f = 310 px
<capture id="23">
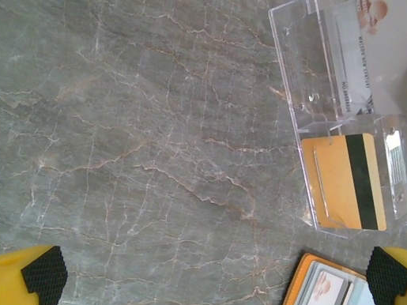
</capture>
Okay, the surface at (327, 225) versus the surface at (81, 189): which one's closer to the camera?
the surface at (81, 189)
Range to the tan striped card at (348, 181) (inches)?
approximately 9.9in
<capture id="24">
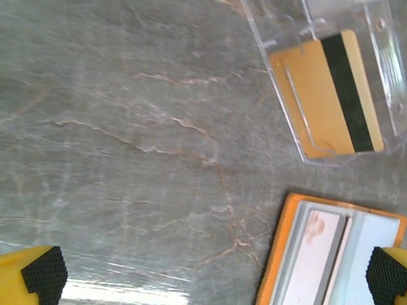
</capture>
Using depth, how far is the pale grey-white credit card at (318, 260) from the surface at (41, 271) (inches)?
approximately 9.0in
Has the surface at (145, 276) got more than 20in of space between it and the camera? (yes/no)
no
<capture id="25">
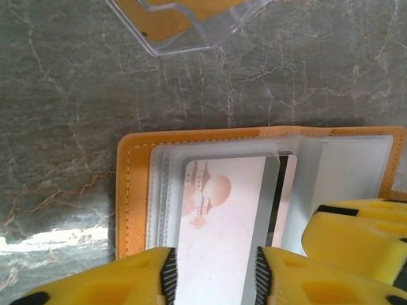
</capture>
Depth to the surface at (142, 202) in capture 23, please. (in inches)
approximately 8.2in
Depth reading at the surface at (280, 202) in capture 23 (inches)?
approximately 10.3in
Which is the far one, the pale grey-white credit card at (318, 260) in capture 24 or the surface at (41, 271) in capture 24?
the pale grey-white credit card at (318, 260) in capture 24
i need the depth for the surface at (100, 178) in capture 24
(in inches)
approximately 6.9in
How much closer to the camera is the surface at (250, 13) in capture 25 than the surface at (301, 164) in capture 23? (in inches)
6.0in
